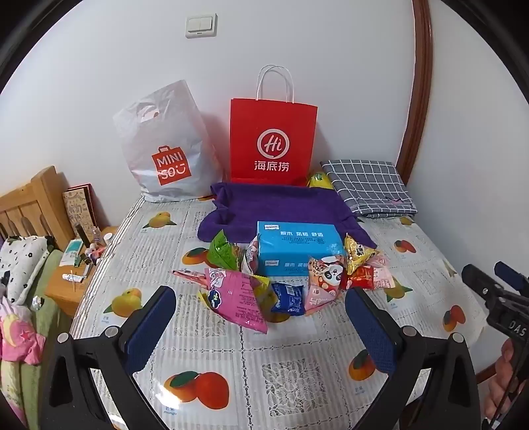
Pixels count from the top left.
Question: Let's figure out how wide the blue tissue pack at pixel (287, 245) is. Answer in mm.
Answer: Approx. 96 mm.

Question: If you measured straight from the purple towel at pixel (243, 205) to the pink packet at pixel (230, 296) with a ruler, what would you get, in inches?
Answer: Approx. 12.6 in.

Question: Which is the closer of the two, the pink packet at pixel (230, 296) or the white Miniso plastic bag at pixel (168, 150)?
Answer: The pink packet.

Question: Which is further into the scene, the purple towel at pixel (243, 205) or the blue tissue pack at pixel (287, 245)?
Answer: The purple towel.

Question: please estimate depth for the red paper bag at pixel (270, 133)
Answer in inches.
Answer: Approx. 18.9 in.

